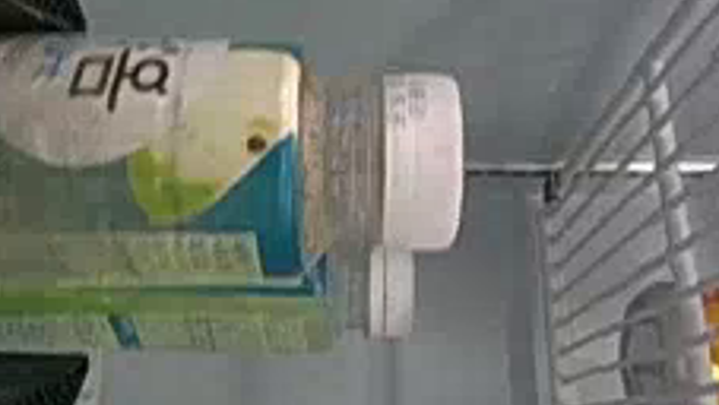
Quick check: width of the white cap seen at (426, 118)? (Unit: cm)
1.6 cm

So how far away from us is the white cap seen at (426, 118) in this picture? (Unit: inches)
5.7 in

